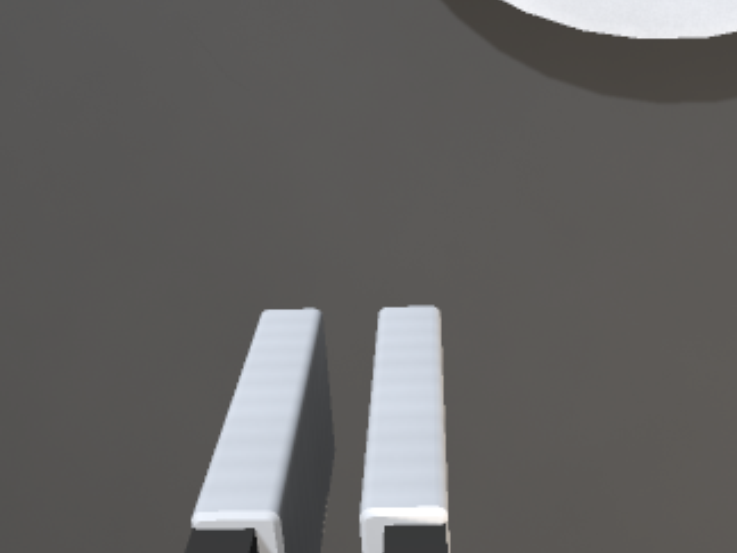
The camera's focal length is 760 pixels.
the spot at pixel 174,419 depth (from camera) ... 9 in
measured depth of the spot at pixel 53,14 ... 9 in
the spot at pixel 449,190 depth from viewpoint ... 8 in
camera depth of the spot at pixel 719,535 ... 8 in
3D distance between the spot at pixel 174,419 and the spot at pixel 719,535 ... 6 in
lens-to-spot at pixel 501,315 distance ... 8 in
lens-to-spot at pixel 640,406 distance ... 8 in
